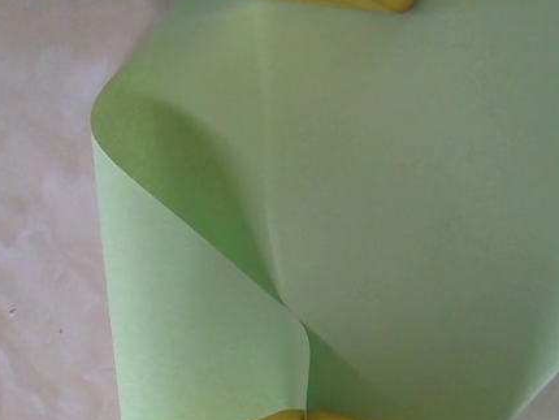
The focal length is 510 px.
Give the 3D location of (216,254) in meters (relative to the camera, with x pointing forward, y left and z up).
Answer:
(0.102, 0.012, -0.009)

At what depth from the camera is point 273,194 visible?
97 mm

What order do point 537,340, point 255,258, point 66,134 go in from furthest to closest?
point 66,134
point 255,258
point 537,340

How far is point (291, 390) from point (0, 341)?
80 millimetres

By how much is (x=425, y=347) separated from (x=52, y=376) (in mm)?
88

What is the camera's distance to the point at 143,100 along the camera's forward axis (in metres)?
0.111

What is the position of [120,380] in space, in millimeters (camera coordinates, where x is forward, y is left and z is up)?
(112, 35, -38)

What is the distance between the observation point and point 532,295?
0.255 ft

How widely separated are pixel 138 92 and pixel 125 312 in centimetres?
4.7

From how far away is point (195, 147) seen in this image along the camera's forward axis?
10.5cm

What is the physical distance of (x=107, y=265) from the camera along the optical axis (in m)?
0.115

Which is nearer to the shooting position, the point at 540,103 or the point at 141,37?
the point at 540,103

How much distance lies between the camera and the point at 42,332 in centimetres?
12.2

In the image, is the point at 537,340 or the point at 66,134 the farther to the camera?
the point at 66,134

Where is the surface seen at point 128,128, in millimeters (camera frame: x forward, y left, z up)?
(113, 32, 17)

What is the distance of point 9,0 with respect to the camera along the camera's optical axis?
0.432 feet

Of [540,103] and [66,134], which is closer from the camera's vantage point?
[540,103]

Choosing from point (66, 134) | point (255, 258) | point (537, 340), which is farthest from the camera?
point (66, 134)

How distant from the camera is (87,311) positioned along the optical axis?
0.383 ft

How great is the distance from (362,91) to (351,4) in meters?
0.017

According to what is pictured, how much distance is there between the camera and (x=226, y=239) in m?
0.101

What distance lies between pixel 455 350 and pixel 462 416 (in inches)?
0.44

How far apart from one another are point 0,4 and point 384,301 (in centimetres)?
11.9
